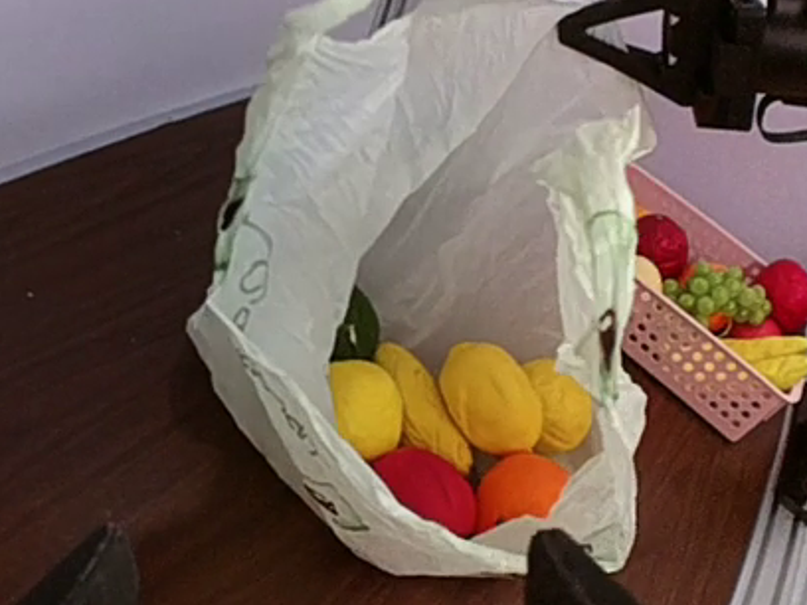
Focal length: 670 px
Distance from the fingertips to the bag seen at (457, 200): 34.3cm.
